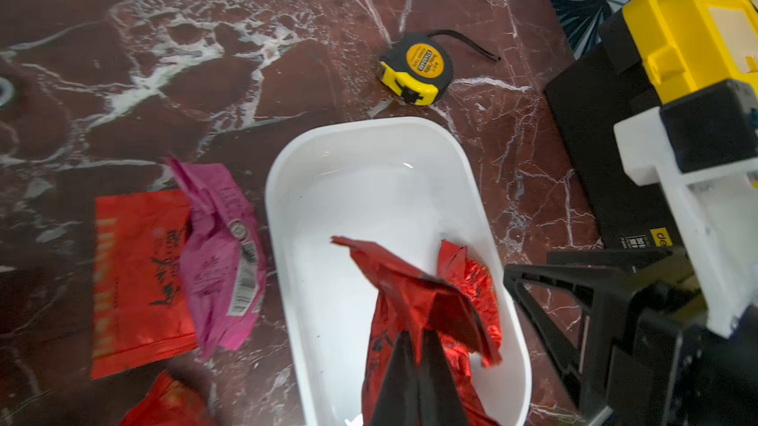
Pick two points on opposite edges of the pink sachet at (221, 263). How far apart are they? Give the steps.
Actual span: about 12.2 cm
Edge pixels: (199, 164), (240, 344)
Apparent span = sqrt((240 - 199)^2 + (344 - 164)^2) = 185 px
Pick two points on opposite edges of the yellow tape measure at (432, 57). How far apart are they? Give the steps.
Actual span: about 6.4 cm
Edge pixels: (417, 33), (449, 83)
Apparent span = sqrt((449 - 417)^2 + (83 - 33)^2) = 59 px
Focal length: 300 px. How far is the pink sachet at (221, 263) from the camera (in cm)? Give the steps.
Depth = focal length * actual span / apparent span = 300 * 12.2 / 185 = 19.8 cm
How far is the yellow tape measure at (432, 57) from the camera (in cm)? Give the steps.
Depth = focal length * actual span / apparent span = 300 * 6.4 / 59 = 32.5 cm
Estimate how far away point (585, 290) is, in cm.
14.9
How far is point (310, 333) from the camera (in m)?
0.24
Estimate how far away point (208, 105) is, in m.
0.26
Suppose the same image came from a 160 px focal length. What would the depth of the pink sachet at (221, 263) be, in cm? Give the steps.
Depth = focal length * actual span / apparent span = 160 * 12.2 / 185 = 10.6 cm
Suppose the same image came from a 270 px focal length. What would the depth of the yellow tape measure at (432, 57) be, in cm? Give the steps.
Depth = focal length * actual span / apparent span = 270 * 6.4 / 59 = 29.3 cm
